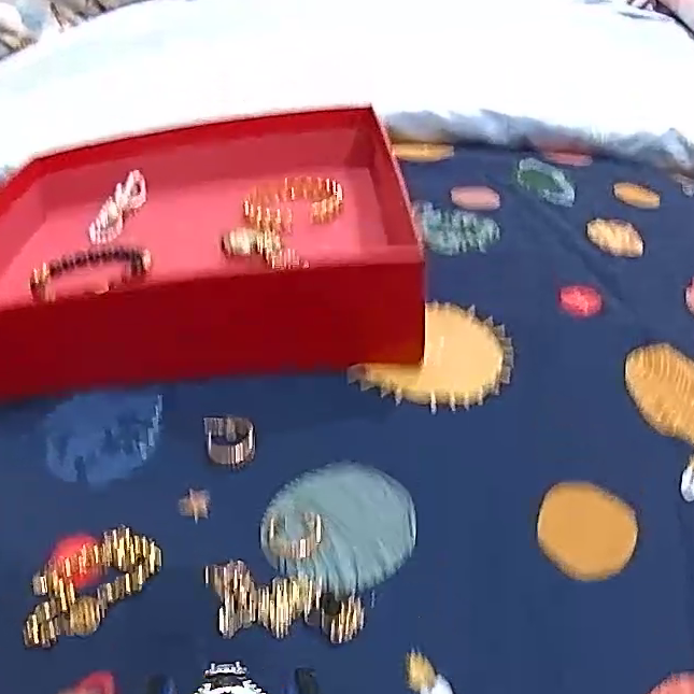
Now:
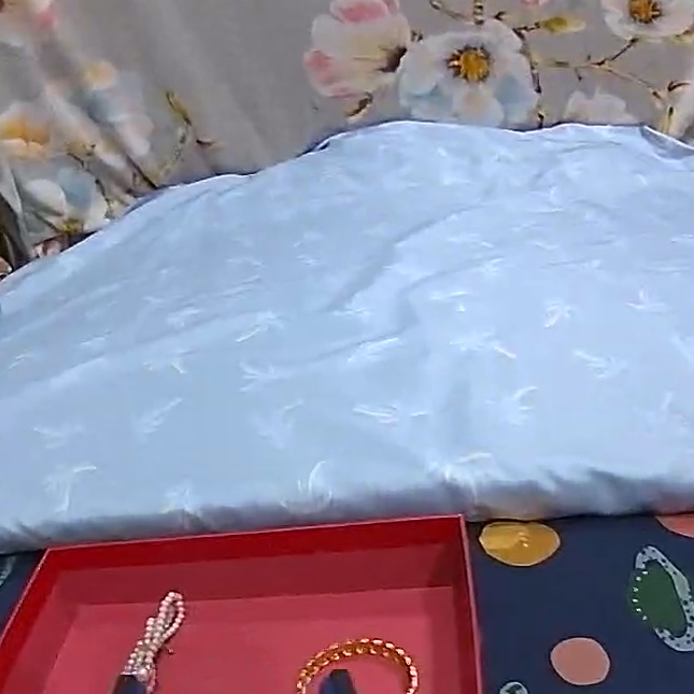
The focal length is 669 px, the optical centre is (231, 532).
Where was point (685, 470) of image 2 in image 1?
[556, 116]
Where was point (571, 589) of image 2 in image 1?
[465, 170]
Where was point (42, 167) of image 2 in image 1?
out of view
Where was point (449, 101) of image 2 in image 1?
out of view
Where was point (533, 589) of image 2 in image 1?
[433, 169]
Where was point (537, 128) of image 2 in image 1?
out of view
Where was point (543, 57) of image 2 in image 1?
out of view
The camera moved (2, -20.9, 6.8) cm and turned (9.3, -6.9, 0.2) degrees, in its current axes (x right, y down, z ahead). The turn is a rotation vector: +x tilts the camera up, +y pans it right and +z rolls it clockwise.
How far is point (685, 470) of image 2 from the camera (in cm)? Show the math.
Match in image 1: (556, 116)
Lens distortion: too large to triangulate
Estimated depth ≈ 32.3 cm
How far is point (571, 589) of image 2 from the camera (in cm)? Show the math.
Match in image 1: (465, 170)
Lens distortion: too large to triangulate
Estimated depth ≈ 32.2 cm
